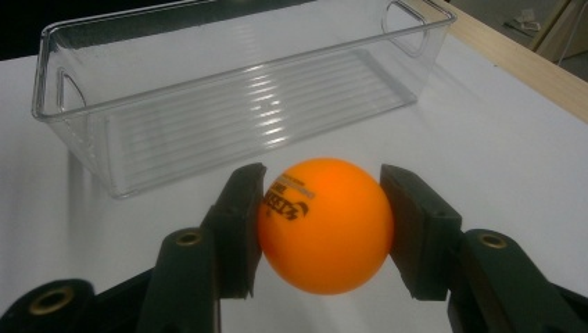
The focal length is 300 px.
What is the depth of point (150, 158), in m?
0.217
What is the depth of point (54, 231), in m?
0.184
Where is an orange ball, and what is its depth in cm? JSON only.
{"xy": [325, 221], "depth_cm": 6.3}
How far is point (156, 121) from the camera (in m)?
0.240
